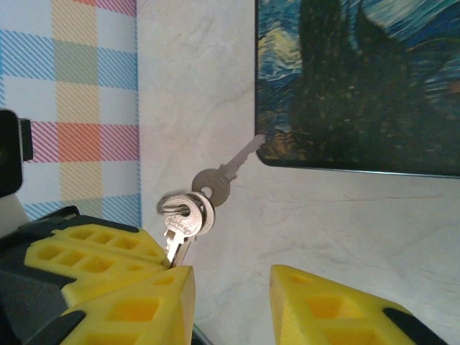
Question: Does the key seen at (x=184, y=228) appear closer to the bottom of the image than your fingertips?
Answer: No

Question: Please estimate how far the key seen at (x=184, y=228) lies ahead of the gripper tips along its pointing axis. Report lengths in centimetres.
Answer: About 1.9 centimetres

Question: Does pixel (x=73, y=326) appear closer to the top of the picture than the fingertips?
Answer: No

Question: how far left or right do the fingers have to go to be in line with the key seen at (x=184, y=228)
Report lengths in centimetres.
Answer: 1.8 centimetres left

